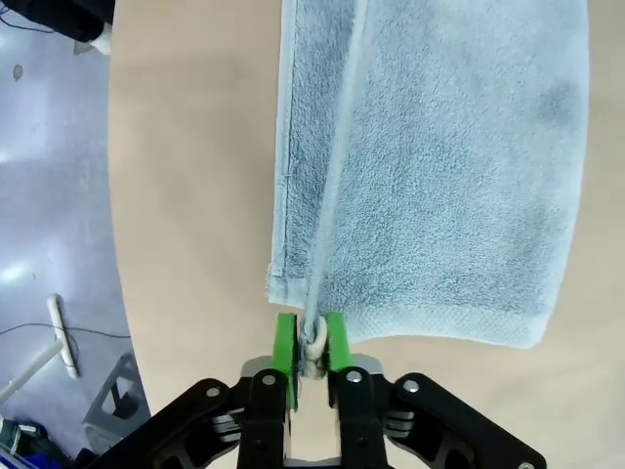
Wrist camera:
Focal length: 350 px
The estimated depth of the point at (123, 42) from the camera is 16.4 cm.
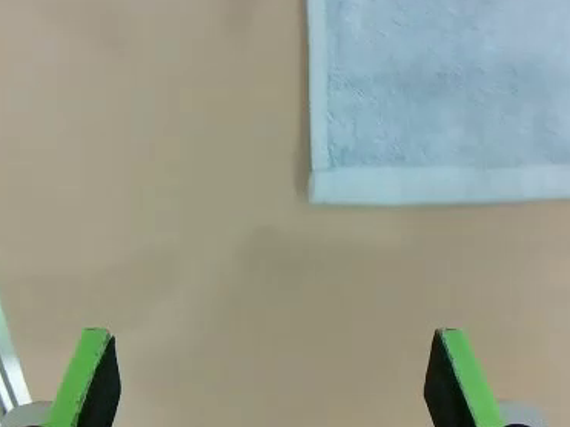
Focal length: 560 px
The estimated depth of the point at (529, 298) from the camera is 27.6 cm.
